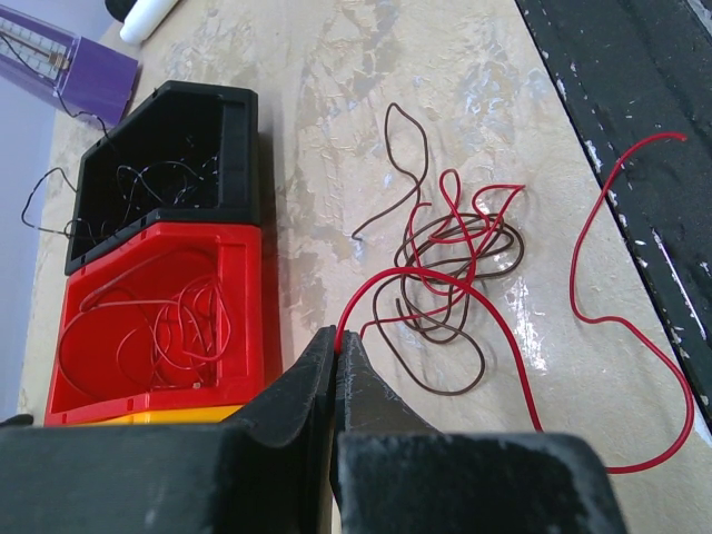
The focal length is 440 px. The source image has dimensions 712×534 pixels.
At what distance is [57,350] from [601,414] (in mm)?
368

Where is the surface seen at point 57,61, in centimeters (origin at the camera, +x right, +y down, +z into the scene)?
(-36.1, -24.7, 50.6)

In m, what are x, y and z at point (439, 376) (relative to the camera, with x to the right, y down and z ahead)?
(0.041, 0.057, 0.232)

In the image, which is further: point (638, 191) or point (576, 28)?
point (576, 28)

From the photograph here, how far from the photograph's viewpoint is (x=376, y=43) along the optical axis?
12.47 inches

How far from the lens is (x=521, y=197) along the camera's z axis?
0.23 metres

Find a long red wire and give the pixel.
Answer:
(575, 251)

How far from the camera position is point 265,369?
1.007 ft

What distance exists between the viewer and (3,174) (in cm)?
67.9

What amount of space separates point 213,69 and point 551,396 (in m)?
0.44

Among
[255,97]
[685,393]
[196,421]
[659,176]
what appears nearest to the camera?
[685,393]

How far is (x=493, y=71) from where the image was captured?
25.3cm

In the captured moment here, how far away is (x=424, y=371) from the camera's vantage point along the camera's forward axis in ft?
0.78

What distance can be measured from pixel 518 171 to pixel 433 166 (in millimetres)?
53

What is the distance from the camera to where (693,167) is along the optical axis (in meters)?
0.18

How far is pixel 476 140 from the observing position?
9.86 inches

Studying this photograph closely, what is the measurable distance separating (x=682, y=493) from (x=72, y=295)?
40.7 centimetres

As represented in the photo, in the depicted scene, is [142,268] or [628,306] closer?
[628,306]
